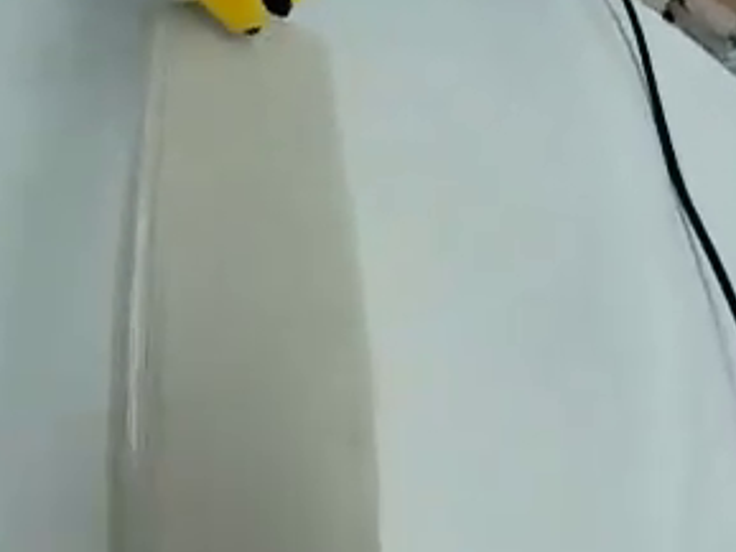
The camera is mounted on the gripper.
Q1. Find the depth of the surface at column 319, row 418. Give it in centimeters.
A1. 11.3 cm

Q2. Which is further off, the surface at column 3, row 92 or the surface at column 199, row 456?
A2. the surface at column 3, row 92

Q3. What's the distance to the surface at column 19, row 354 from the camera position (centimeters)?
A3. 11.7 cm

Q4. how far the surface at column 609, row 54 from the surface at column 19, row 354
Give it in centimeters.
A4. 35.9 cm

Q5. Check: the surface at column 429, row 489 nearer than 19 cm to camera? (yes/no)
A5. yes

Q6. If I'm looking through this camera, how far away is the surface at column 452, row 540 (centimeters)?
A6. 14.8 cm

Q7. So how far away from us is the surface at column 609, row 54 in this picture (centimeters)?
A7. 30.8 cm

